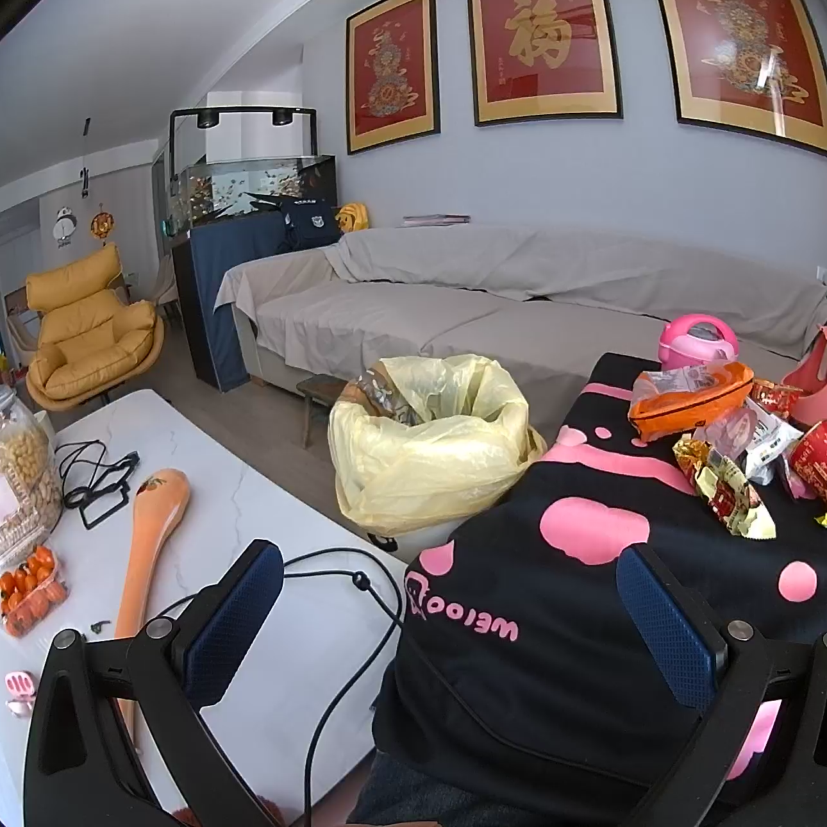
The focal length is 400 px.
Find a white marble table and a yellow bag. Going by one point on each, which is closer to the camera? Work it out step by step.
White marble table: pixel (243, 507), depth ≈ 48.7 cm
Yellow bag: pixel (429, 443), depth ≈ 38.3 cm
Compare the depths: 38.3 < 48.7
Closer: yellow bag
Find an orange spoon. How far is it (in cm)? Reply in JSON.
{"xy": [150, 539], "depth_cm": 37.5}
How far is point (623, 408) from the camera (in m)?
0.474
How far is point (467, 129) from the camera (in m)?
1.471
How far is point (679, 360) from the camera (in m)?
0.471
